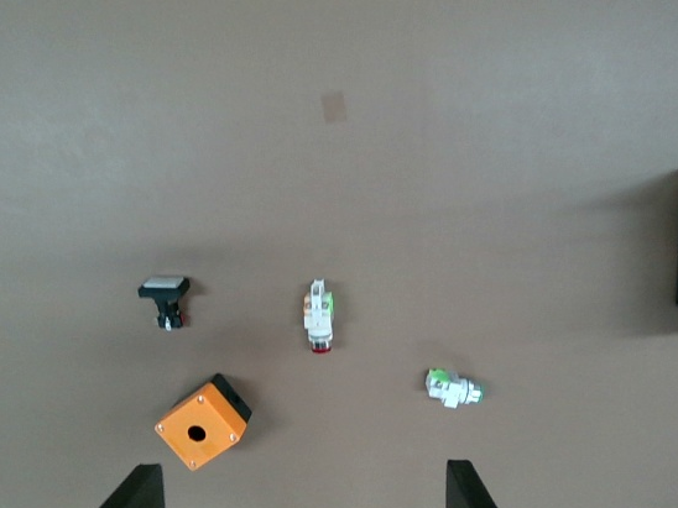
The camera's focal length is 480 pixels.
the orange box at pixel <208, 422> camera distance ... 55cm
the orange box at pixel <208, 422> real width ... 10cm
